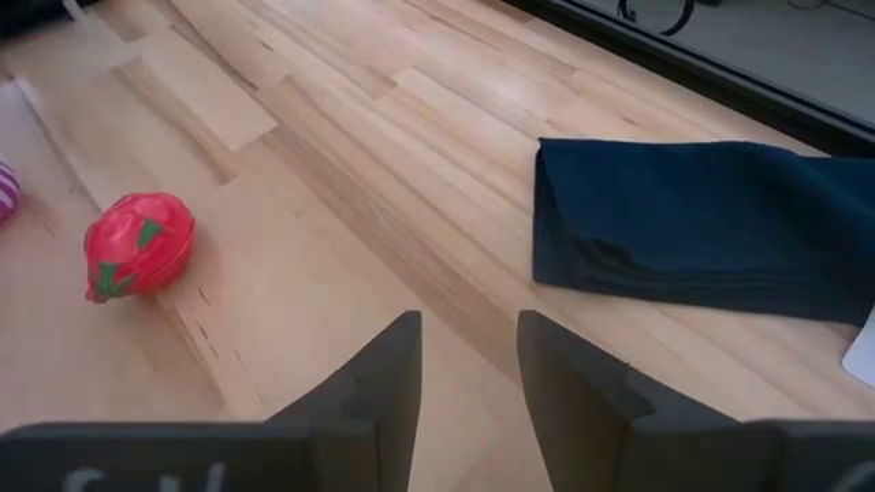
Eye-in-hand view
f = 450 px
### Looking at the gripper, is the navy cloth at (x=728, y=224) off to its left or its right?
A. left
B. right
B

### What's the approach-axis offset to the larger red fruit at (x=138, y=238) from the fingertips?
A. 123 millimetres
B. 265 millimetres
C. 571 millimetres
A

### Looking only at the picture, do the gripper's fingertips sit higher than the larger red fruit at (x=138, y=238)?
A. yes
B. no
B

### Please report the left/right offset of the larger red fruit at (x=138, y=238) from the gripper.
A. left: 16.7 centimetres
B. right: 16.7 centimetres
A

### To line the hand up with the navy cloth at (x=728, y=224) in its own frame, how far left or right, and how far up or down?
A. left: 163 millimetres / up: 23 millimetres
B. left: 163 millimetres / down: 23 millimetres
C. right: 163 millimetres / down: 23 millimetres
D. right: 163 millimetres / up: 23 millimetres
C

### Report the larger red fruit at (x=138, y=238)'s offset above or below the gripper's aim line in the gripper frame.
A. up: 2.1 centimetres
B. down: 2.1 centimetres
B

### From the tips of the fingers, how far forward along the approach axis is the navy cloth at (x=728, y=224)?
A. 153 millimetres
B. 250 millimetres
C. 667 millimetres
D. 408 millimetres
A

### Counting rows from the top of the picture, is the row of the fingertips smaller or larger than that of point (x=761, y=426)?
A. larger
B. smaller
B

